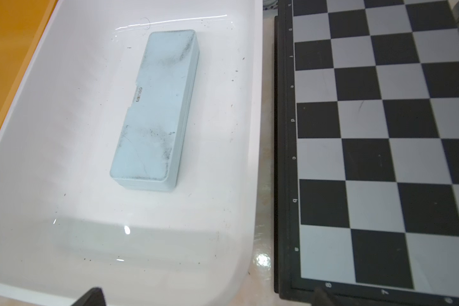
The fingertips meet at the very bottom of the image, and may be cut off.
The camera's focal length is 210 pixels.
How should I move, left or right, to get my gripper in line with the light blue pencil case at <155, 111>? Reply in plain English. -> In the photo, the light blue pencil case at <155, 111> is found to the left of the gripper.
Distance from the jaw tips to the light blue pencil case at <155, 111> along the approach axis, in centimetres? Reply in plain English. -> To be level with the light blue pencil case at <155, 111>, the gripper must still advance 17.7 cm.
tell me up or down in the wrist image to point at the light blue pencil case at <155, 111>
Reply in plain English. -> Aiming the end effector at the light blue pencil case at <155, 111> requires, in the camera image, a move up.
